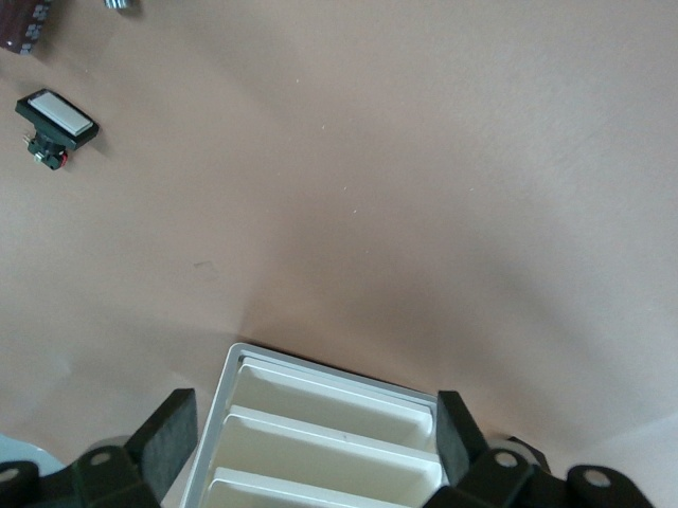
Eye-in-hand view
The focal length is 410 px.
> From the wrist cam's point of view, where is the white-capped switch at <54, 120> relative to the gripper's aim, horizontally and vertically?
left: 22.5 centimetres; up: 16.0 centimetres
> How far must the jaws travel forward to reach the level of the white-capped switch at <54, 120>?
around 18.3 centimetres
